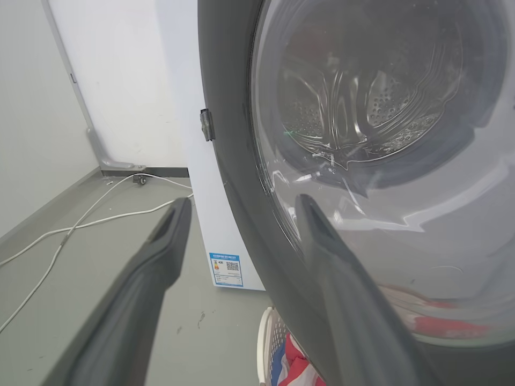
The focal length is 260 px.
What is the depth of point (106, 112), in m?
1.09
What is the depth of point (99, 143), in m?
1.16
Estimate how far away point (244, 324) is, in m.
0.59
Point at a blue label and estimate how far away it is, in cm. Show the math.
Position in the image: (228, 268)
Edge pixels: (212, 272), (241, 268)
Apparent size = √((241 − 212)² + (272 − 268)²) = 29 px
Real size ≈ 7.1 cm
Depth = focal length × real size / apparent size = 260 × 7.1 / 29 = 63.7 cm
